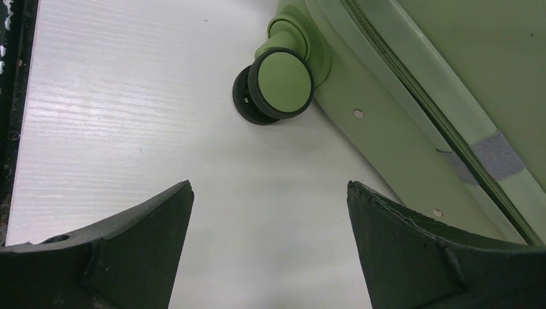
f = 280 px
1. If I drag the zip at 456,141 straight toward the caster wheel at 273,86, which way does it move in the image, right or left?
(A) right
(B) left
B
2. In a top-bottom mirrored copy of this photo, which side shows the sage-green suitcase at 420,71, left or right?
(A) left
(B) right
B
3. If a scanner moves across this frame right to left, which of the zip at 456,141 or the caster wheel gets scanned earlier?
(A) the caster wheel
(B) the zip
B
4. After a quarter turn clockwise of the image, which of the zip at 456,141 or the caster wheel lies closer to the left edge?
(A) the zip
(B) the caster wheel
A
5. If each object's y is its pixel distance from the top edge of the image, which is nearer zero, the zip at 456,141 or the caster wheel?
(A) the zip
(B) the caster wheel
B
